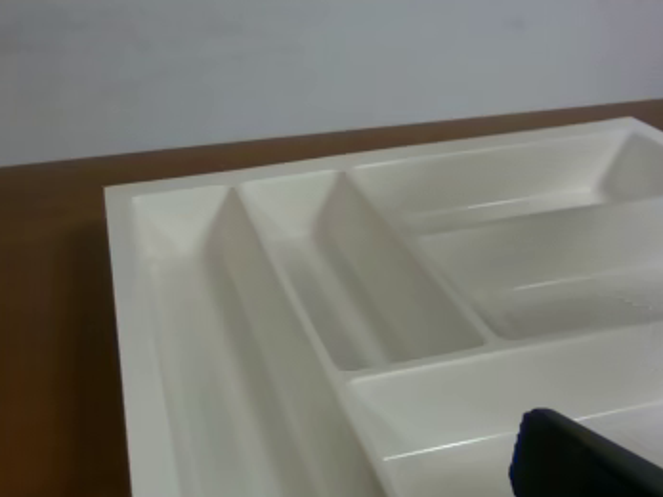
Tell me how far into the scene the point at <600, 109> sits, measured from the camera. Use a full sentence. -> The distance between the lens and the point at <600, 109> is 28.2 inches.
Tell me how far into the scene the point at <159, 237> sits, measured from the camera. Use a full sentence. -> The distance between the lens and the point at <159, 237> is 16.8 inches.
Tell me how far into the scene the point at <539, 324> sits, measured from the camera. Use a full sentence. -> The distance between the lens and the point at <539, 324> is 15.7 inches.
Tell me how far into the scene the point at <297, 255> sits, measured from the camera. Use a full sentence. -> The distance between the lens and the point at <297, 255> is 17.6 inches.
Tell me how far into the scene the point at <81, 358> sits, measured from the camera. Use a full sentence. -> The distance between the lens and the point at <81, 358> is 13.6 inches.
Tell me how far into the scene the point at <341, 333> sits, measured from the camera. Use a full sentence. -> The distance between the lens and the point at <341, 333> is 14.9 inches.
